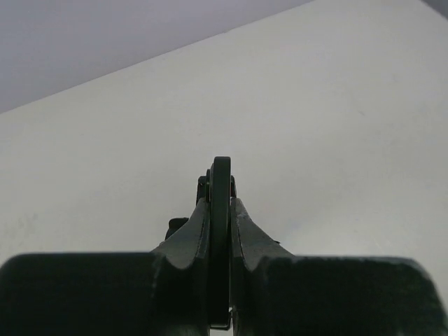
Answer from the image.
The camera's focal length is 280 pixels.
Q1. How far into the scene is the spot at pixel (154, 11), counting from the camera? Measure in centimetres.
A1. Approximately 44.8 centimetres.

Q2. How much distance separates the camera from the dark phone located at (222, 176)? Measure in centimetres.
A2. Around 12.0 centimetres.

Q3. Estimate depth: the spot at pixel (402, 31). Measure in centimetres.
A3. Somewhere near 52.0 centimetres.

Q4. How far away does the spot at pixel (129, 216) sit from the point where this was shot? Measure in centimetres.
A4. 38.7 centimetres from the camera.

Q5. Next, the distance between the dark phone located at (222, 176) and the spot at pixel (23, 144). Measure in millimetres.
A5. Around 472 millimetres.

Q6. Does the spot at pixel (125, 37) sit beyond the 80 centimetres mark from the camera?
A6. No

